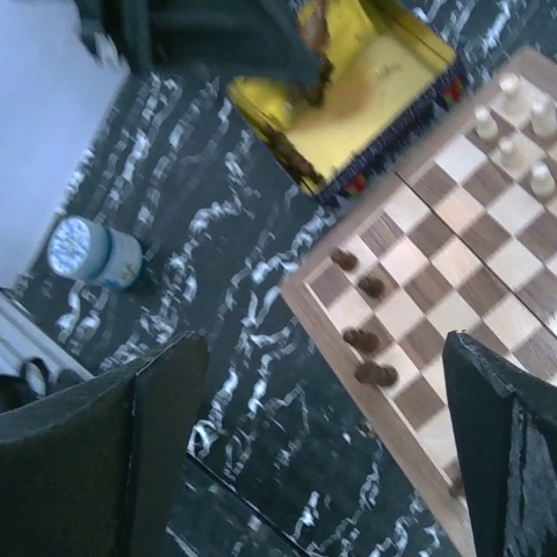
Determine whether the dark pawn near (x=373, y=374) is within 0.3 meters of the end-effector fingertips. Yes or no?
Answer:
Yes.
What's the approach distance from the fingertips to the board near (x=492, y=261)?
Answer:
Approximately 16.4 centimeters.
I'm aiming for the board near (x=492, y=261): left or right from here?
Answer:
Right, as far as I can tell.
